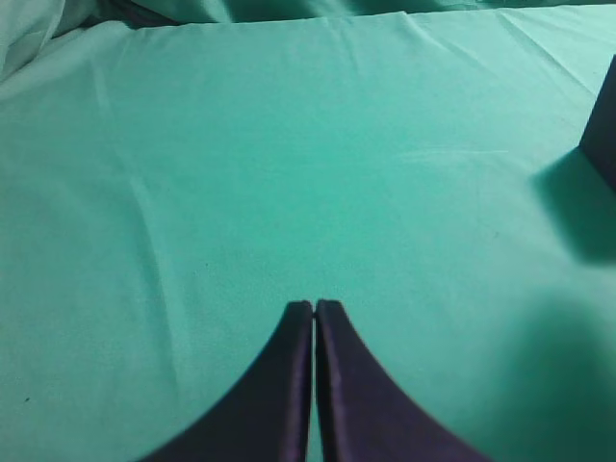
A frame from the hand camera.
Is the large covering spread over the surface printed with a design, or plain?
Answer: Plain, with faint creases
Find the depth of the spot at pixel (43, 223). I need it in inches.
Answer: 13.6
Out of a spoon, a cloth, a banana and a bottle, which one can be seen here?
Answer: Cloth
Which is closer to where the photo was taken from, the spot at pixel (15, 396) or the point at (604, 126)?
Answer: spot at pixel (15, 396)
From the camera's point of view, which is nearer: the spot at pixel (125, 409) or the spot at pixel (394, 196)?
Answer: spot at pixel (125, 409)
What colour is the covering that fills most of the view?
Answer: Teal green
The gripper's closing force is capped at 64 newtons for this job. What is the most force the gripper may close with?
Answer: 64 newtons
